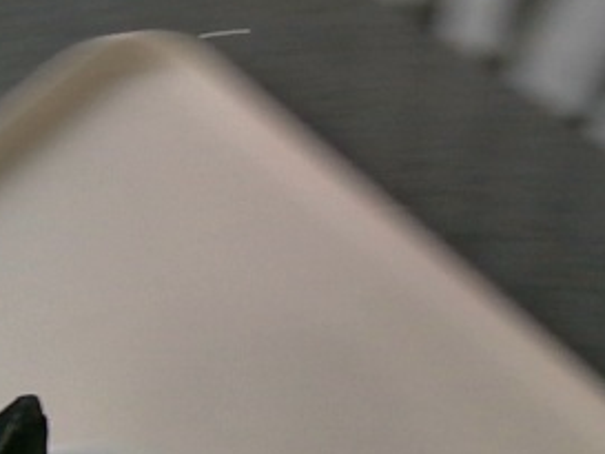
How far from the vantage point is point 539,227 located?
0.302 meters

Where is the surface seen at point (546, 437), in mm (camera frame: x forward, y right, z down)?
(271, 76, 65)

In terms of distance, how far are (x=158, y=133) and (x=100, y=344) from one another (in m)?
0.082

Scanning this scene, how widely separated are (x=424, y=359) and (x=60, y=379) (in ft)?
0.392

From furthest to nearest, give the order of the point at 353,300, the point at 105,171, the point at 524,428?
the point at 105,171 → the point at 353,300 → the point at 524,428

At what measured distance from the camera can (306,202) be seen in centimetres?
31.1

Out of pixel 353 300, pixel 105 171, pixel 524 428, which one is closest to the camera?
pixel 524 428

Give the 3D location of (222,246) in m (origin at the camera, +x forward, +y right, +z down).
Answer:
(0.307, -0.028, 0.007)

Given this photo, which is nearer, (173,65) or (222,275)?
(222,275)

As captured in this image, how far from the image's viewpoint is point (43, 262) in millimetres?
310

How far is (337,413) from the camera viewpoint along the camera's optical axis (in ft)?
0.918

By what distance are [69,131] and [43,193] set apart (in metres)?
0.025

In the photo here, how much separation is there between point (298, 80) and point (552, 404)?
0.490 ft

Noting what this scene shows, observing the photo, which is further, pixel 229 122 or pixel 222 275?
pixel 229 122

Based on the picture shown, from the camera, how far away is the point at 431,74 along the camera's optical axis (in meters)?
0.332

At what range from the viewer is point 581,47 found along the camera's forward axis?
32.9 centimetres

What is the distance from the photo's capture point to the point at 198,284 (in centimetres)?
30.2

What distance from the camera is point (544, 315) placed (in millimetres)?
288

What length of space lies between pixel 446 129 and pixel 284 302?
0.088 metres

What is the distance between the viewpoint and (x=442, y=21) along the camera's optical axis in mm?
341

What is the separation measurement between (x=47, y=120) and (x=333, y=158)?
0.349 feet

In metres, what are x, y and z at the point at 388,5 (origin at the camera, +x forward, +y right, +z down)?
(0.346, 0.034, -0.087)

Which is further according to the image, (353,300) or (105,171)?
(105,171)
